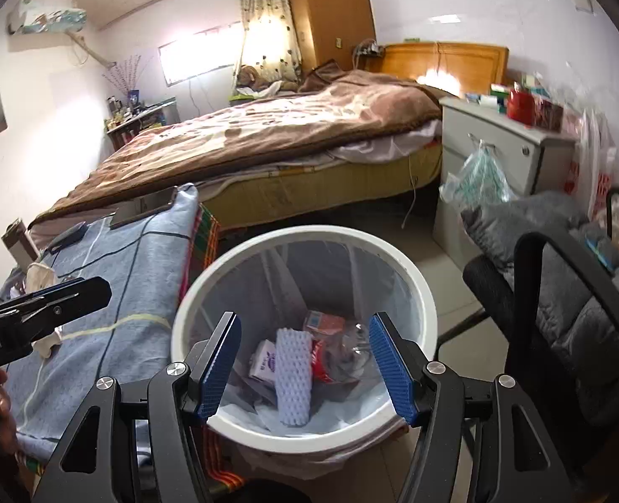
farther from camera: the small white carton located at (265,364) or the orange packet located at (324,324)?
the orange packet
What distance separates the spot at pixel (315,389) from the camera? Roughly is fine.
266 millimeters
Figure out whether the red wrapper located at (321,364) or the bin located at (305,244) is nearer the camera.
the red wrapper
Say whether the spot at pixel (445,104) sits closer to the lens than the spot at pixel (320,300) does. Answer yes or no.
no
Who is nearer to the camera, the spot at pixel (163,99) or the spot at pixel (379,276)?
the spot at pixel (379,276)
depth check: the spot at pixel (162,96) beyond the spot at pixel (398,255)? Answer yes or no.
yes
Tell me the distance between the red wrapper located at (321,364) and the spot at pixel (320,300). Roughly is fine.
105 millimeters
